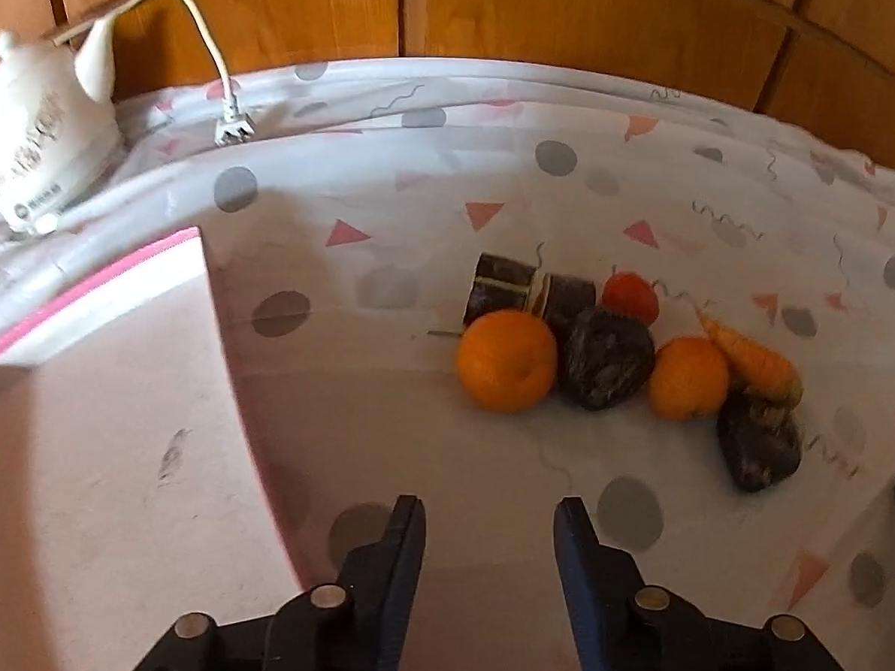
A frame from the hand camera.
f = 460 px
### Once the picture is given a quarter turn to the left, is the orange at x=505, y=350 positioned higher or lower than the carrot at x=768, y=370?
Lower

### If the carrot were moved halfway toward the orange at x=505, y=350, would it then be left of the orange at x=505, y=350 in the camera's view?
No

